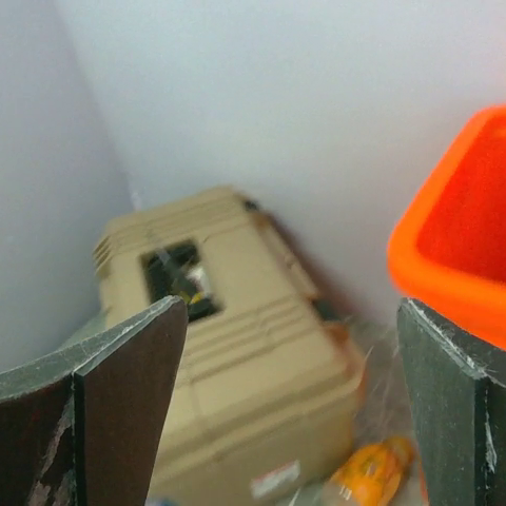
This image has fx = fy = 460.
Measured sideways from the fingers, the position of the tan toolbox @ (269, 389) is 0.032 m to the left.
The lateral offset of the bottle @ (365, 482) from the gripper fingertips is 0.065 m to the right.
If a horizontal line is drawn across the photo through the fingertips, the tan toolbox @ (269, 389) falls below it.
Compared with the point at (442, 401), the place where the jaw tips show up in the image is higher.
